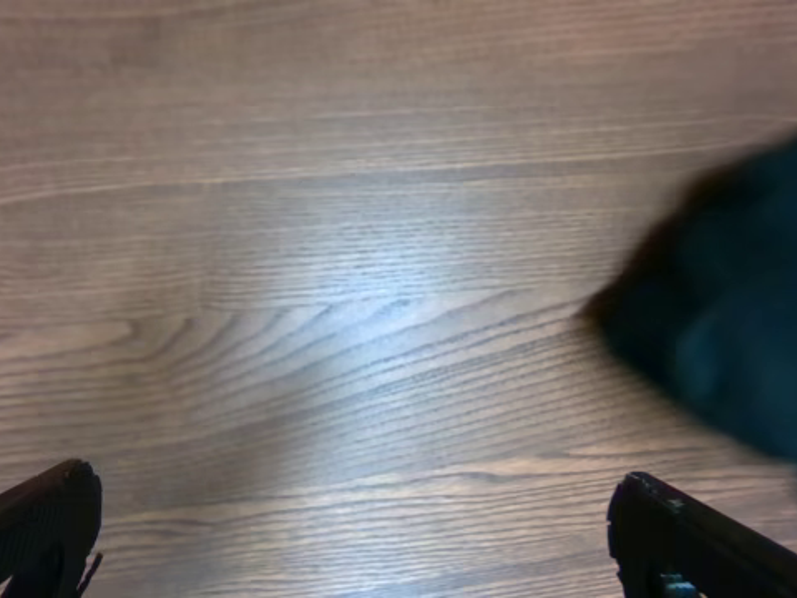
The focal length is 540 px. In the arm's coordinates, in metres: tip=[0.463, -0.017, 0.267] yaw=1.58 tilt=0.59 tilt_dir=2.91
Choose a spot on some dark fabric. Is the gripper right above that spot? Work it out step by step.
Dark fabric: pixel (743, 313)
Where the gripper would land: (291, 393)
Error right in the picture ≈ 0.288 m
Error up in the picture ≈ 0.056 m
Picture right, in the arm's axes = (cos(yaw), sin(yaw)) = (cos(1.58), sin(1.58)) = (-0.009, 1.000)
Picture up, in the arm's axes = (-sin(yaw), cos(yaw)) = (-1.000, -0.009)
Move = error right × picture right + error up × picture up = 0.288 × (-0.009, 1.000) + 0.056 × (-1.000, -0.009) = (-0.059, 0.287) m
Goal = tip + move = (0.463, -0.017) + (-0.059, 0.287) = (0.404, 0.270) m
Distance to move = √((-0.059)² + 0.287²) = 0.293 m
Lined up (within 0.02 m)? 0.293 ≥ 0.02, so no
